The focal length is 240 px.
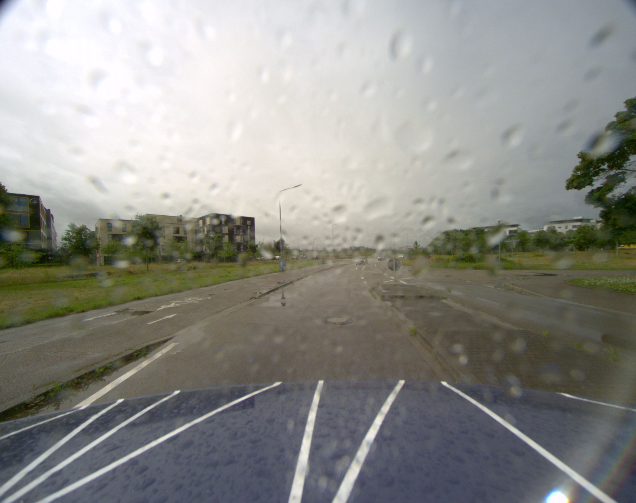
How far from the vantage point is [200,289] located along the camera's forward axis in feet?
40.0

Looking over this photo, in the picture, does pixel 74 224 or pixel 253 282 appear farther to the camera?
pixel 74 224

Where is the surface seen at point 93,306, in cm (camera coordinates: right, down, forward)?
(-740, 181, 797)

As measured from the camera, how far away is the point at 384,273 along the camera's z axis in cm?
2204

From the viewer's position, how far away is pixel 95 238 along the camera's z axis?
113 feet

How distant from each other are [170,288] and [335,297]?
27.7ft

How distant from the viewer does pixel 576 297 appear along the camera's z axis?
26.5 ft

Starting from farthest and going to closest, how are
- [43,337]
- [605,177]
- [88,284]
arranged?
[88,284] > [605,177] > [43,337]

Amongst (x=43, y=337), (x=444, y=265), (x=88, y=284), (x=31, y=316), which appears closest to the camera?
(x=43, y=337)

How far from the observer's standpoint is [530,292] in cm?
943

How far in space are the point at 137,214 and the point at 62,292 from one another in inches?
637

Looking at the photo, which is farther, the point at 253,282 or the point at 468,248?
the point at 468,248

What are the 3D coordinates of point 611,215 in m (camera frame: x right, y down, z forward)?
(16.02, -1.92, 12.87)

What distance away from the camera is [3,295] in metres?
12.0

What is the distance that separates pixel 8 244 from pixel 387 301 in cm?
2452

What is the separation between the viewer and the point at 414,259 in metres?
42.1

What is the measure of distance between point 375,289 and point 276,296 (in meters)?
4.43

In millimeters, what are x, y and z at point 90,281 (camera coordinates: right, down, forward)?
(-18009, 2387, 19253)

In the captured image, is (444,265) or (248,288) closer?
(248,288)

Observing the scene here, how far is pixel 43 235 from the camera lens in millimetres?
52790

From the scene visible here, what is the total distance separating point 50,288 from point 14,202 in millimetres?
6808

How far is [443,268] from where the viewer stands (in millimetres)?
28748

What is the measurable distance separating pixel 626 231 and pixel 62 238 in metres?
51.8
